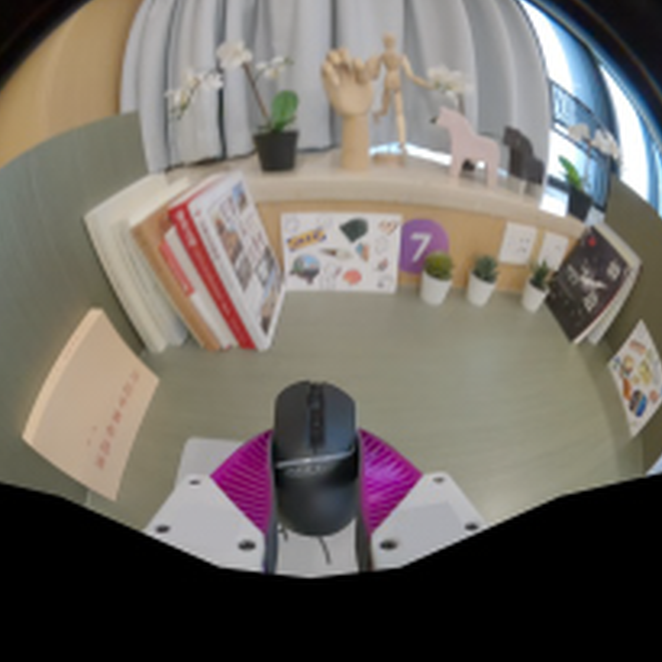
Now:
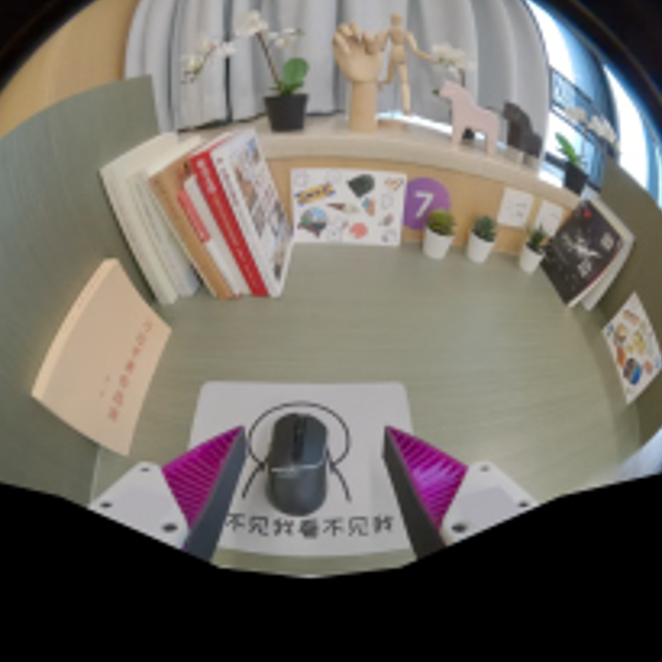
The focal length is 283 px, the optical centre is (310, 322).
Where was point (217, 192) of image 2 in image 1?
[198, 245]
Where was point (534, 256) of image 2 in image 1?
[538, 294]
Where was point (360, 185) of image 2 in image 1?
[353, 230]
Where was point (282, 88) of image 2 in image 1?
[271, 125]
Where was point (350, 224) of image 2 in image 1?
[343, 270]
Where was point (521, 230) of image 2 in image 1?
[524, 267]
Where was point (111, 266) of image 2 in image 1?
[97, 315]
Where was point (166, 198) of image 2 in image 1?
[148, 249]
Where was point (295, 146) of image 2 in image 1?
[284, 190]
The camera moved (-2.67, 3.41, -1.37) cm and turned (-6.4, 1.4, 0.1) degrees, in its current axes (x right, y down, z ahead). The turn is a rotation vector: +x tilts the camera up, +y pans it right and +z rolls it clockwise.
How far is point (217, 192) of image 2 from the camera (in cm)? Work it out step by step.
In image 1: (198, 245)
Lens distortion: too large to triangulate
Estimated depth ≈ 30.9 cm
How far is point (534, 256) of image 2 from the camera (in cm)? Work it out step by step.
In image 1: (538, 294)
Lens distortion: too large to triangulate
Estimated depth ≈ 44.8 cm
